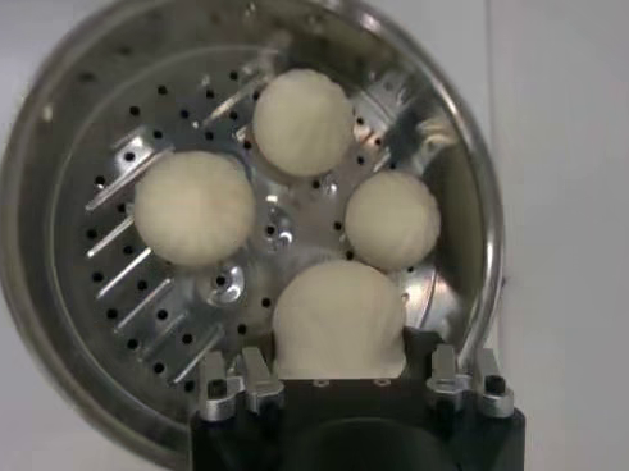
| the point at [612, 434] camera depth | 440 mm |
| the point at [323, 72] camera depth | 342 mm |
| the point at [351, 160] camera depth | 340 mm |
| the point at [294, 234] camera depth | 316 mm |
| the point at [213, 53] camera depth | 318 mm |
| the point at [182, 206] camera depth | 241 mm |
